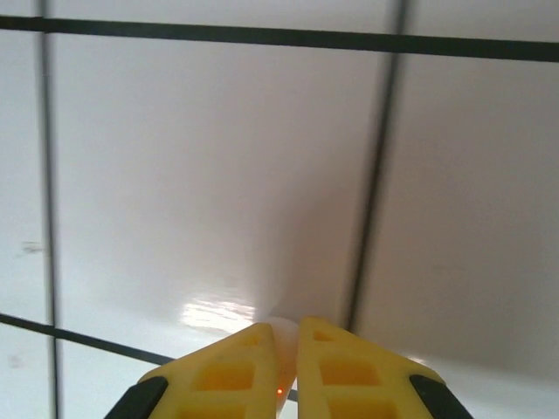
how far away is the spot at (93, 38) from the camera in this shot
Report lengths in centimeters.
9.8 cm

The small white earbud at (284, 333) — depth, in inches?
3.8 in

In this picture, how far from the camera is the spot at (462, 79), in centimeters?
7.9 cm

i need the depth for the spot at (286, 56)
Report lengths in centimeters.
8.7 cm

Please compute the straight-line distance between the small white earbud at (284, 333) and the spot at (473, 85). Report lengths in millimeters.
78 mm

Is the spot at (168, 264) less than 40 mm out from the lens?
nope

